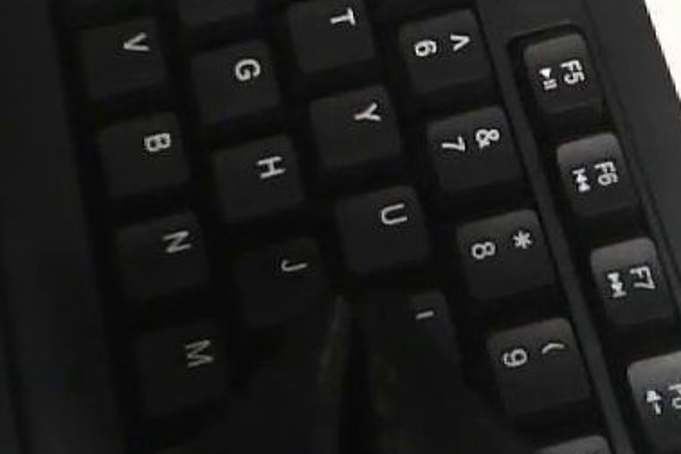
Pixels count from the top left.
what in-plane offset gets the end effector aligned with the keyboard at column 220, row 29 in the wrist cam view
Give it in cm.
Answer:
Left: 2.3 cm / up: 3.8 cm
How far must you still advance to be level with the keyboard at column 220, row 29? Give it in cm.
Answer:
6.1 cm
